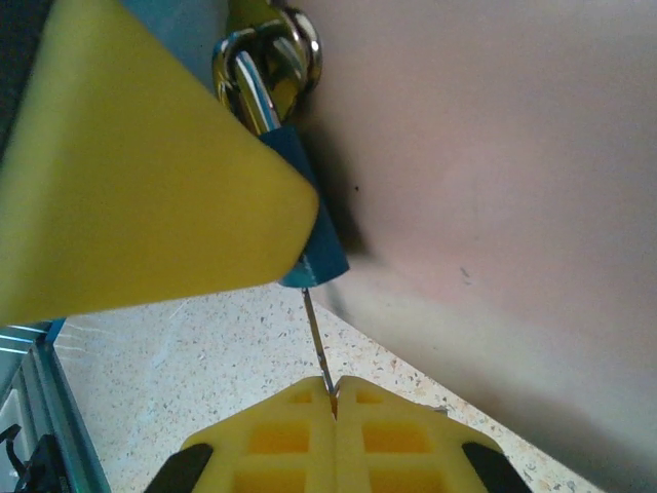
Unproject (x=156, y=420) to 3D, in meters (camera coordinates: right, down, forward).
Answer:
(-0.144, 0.141, 0.330)

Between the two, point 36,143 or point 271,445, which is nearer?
point 36,143

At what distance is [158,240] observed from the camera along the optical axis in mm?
45

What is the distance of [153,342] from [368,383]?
1.137ft

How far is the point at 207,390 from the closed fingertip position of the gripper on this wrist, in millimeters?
241

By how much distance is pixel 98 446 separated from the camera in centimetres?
37.6

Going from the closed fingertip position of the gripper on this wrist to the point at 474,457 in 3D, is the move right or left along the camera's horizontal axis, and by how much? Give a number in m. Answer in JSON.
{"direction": "right", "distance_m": 0.020}

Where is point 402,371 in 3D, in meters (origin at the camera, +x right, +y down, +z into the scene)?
(0.038, 0.063, 0.208)

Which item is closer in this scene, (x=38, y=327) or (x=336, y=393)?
(x=336, y=393)

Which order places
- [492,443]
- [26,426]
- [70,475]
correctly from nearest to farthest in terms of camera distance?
[492,443] < [70,475] < [26,426]

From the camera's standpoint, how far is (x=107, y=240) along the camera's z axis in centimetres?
4.2

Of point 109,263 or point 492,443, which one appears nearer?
point 109,263

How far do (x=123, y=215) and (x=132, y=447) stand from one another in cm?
37.2

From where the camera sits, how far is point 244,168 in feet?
0.164

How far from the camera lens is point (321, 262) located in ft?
0.204

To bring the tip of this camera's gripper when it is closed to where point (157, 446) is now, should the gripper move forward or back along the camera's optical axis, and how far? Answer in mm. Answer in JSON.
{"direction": "forward", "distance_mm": 225}

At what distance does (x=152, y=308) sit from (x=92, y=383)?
118 millimetres

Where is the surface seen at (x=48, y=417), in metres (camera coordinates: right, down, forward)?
(-0.331, 0.196, 0.468)

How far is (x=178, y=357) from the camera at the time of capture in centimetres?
34.4

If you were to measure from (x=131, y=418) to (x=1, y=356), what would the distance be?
1.258 feet

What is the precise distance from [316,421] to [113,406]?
39.4 cm

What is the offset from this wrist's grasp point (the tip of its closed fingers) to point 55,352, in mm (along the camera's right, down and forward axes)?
(-369, 102, 440)

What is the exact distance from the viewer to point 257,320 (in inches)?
11.65

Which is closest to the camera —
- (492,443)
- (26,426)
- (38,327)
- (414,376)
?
(492,443)

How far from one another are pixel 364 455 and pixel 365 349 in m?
0.169

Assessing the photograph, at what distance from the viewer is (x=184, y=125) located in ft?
0.147

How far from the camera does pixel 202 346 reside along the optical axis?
0.327 m
